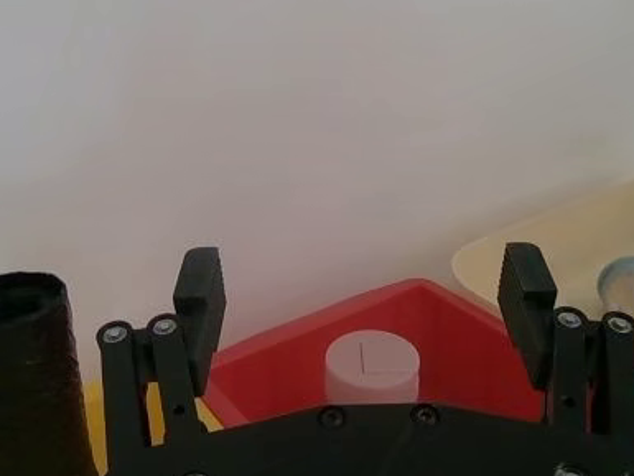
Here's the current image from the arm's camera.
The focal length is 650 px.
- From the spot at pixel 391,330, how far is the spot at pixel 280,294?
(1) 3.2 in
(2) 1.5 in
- 1
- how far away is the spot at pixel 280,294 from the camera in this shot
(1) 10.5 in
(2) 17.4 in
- 2
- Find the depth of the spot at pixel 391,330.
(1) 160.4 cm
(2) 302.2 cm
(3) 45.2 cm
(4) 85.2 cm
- 3
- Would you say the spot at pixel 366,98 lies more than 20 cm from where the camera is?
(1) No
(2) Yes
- 2
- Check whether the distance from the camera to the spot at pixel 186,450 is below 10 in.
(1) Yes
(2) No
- 1
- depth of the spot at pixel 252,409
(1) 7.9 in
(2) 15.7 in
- 2
